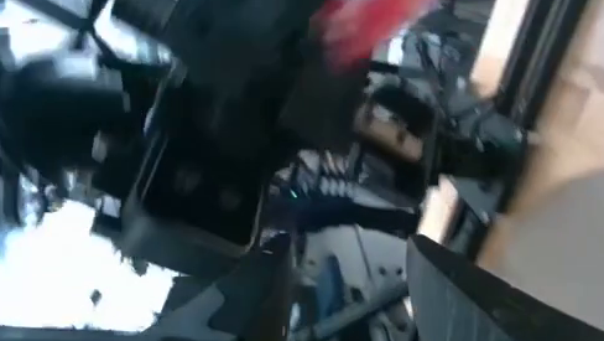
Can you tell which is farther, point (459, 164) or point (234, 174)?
point (459, 164)

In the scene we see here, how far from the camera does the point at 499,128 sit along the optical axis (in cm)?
48.5

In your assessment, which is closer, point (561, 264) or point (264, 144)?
point (264, 144)

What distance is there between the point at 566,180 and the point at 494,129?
4.51 inches

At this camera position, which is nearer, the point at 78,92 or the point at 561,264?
the point at 78,92

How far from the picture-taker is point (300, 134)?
16.1cm

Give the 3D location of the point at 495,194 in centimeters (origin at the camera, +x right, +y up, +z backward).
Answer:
(23.8, -2.9, -48.4)

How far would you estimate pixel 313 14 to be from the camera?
0.132m

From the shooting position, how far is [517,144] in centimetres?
46.4

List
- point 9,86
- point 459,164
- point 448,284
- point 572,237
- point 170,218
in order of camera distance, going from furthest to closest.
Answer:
point 459,164 → point 572,237 → point 9,86 → point 170,218 → point 448,284

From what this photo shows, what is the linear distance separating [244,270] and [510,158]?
0.472 m

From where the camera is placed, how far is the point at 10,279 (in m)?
2.484

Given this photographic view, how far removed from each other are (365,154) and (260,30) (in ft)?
0.279

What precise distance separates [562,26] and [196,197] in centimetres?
45.1

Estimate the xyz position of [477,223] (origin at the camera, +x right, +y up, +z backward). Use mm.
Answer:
(231, -70, -520)

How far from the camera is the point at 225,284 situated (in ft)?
0.231

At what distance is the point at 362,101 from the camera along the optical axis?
0.154m

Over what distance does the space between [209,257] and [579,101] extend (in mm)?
415

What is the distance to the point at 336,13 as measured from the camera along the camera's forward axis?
0.130 metres

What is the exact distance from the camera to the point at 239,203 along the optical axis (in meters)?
0.163

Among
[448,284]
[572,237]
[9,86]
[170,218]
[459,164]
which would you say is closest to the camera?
[448,284]

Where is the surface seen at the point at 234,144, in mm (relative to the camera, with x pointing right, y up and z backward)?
(-27, 10, -166)
